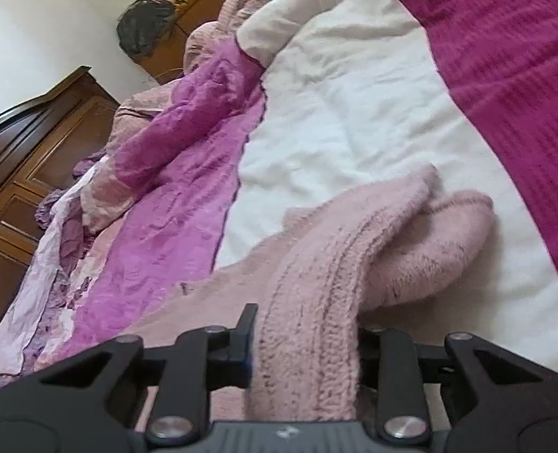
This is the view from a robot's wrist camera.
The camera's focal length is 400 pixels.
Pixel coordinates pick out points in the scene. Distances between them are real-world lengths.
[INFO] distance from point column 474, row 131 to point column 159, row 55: 2484 millimetres
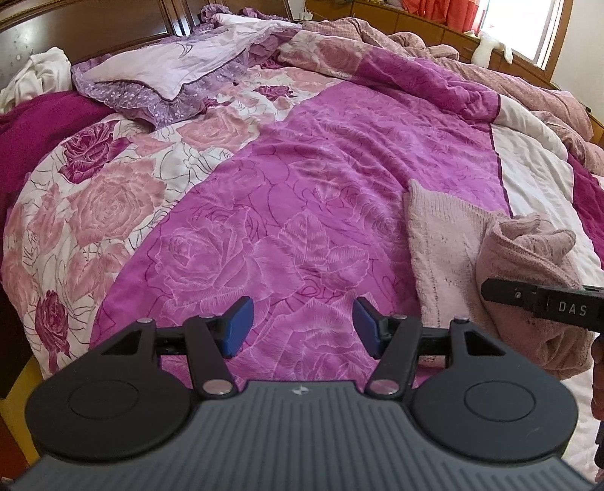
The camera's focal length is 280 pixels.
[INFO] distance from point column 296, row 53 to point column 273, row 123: 401 millimetres
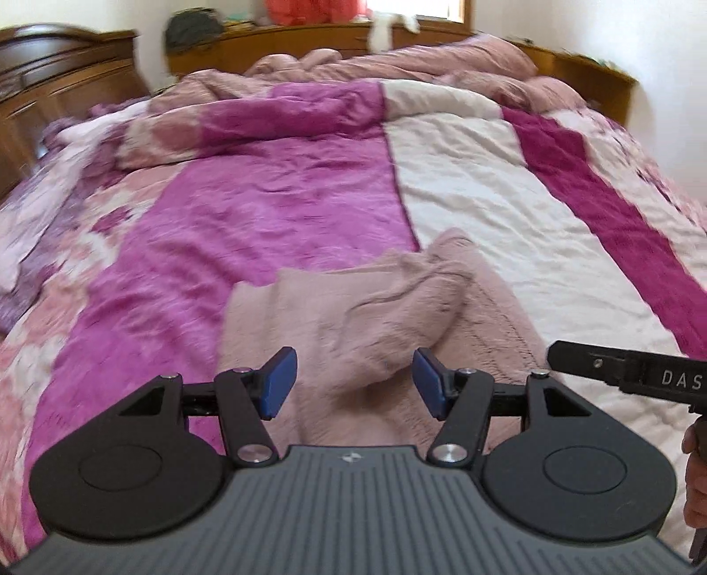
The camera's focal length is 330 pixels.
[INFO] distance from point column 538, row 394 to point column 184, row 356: 272 millimetres
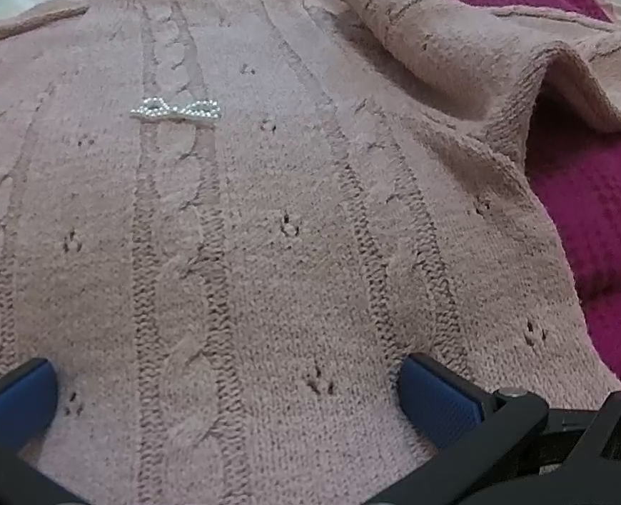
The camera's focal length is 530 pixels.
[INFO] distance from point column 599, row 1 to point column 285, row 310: 349 millimetres
